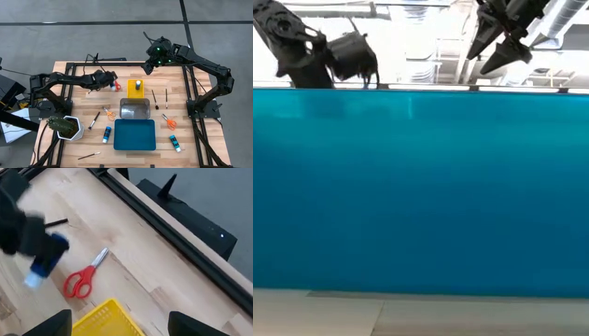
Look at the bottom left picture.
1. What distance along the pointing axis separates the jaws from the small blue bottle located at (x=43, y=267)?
24.5 centimetres
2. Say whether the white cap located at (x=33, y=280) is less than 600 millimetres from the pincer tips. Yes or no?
yes
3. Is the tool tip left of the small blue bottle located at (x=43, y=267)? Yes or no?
no
